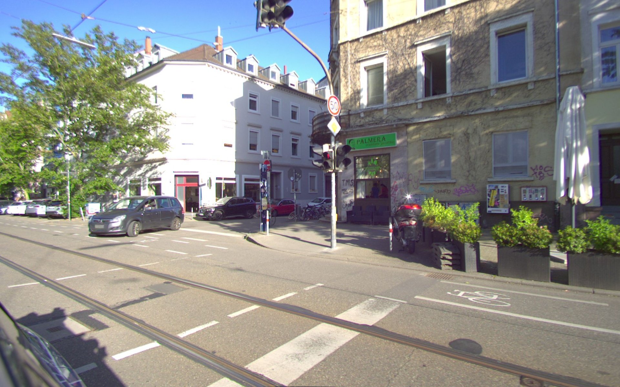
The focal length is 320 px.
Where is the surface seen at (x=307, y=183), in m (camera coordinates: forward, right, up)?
(34.60, 0.28, 0.91)

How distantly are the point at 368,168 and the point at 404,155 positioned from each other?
1765mm

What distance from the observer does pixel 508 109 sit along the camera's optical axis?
11.7m

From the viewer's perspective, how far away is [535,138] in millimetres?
11244

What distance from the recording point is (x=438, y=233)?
318 inches

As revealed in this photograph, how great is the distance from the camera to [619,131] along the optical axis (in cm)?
1075

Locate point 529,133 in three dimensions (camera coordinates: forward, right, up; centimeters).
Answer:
(1134, 790, 201)

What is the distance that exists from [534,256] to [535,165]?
270 inches

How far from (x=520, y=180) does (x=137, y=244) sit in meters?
13.3

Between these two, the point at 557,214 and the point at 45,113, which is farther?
the point at 45,113

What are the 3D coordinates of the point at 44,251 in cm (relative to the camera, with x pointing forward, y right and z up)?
(942, -762, -169)

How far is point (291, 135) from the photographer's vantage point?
3293 cm

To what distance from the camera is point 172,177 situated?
25.7 m

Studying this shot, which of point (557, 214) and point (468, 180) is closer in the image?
point (557, 214)

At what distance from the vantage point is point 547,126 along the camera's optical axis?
11.0 metres

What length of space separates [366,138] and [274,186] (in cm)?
1881

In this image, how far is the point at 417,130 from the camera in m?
13.7

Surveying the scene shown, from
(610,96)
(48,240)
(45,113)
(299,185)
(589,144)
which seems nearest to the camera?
(589,144)

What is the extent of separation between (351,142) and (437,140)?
382 cm

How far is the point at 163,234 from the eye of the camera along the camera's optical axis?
13.9 m

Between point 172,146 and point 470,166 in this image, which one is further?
point 172,146

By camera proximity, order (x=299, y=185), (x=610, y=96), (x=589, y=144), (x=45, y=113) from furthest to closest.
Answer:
(x=299, y=185) > (x=45, y=113) > (x=610, y=96) > (x=589, y=144)

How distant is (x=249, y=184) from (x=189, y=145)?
8.29m
